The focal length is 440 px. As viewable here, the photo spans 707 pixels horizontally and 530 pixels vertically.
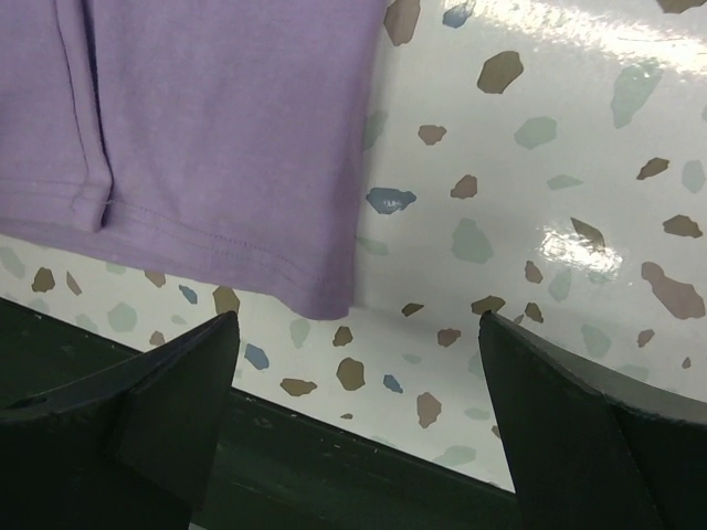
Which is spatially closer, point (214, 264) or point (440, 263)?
point (440, 263)

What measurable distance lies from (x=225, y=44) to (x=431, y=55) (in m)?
0.080

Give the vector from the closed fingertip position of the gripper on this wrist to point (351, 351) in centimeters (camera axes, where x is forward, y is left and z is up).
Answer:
(5.8, 0.4, -2.0)

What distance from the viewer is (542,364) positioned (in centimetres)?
9.8

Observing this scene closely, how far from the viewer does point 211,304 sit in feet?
0.708

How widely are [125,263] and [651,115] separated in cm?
23.5

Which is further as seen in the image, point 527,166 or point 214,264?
point 214,264

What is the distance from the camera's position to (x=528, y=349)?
0.107 meters

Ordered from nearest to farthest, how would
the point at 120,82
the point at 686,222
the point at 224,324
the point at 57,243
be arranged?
the point at 224,324, the point at 686,222, the point at 120,82, the point at 57,243

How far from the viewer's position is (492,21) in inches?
5.75

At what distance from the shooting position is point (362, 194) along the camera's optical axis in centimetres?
17.8

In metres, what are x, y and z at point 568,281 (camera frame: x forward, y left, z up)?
(0.172, -0.082, -0.004)

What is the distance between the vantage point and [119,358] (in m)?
0.240

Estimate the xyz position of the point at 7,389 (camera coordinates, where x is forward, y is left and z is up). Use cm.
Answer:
(27.0, 22.3, -7.4)

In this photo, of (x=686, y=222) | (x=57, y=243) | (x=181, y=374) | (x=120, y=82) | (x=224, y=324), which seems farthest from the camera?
(x=57, y=243)

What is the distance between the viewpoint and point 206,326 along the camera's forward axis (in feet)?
0.418

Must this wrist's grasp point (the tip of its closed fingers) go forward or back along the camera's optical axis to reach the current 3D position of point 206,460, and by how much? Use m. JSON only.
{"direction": "back", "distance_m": 0.032}

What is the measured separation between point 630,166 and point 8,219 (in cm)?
29.0

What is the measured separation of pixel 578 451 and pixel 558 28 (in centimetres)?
13.2

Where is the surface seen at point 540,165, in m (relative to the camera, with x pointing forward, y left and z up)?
(0.159, -0.066, 0.039)

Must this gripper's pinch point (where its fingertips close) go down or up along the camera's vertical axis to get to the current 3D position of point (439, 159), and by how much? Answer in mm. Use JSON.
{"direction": "up", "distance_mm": 61}

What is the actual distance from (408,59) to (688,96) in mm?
94

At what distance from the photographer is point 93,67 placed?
188 mm

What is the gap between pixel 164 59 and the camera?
176 millimetres

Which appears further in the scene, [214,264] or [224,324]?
[214,264]

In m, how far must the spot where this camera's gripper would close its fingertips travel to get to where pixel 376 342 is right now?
0.056

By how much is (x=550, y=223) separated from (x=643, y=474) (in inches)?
4.63
